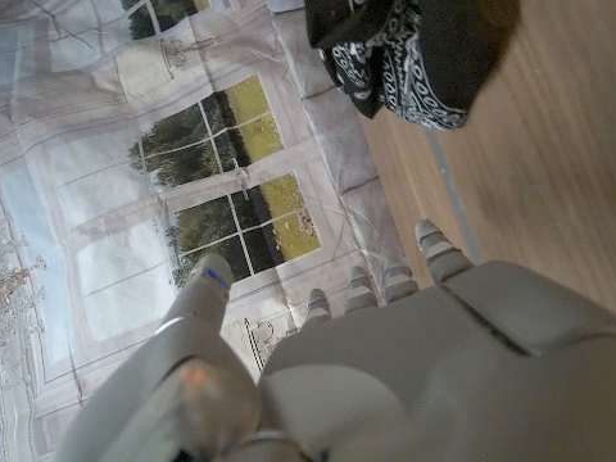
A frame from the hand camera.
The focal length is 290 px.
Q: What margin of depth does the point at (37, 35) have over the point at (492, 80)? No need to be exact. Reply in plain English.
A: Something like 51 centimetres.
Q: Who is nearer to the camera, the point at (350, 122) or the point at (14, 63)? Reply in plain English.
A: the point at (350, 122)
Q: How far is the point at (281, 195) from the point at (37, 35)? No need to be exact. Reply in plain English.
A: 67 centimetres or so.
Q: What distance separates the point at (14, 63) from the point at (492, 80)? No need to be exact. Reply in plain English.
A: approx 90 centimetres
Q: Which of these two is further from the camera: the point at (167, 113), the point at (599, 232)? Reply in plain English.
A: The point at (167, 113) is the farther one.
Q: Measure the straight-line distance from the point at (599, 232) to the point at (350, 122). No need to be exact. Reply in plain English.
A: 46 centimetres or so.
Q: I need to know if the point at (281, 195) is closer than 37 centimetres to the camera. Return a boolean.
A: false
